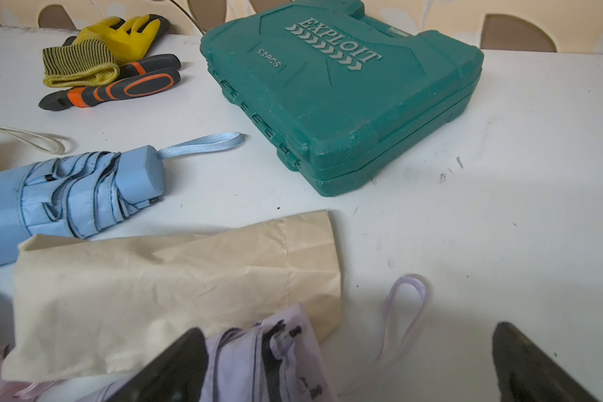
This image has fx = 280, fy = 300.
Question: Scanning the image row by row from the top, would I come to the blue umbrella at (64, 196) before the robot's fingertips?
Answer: yes

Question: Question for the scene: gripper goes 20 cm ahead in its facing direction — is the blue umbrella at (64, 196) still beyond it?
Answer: no

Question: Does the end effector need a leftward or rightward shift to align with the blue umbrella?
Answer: left

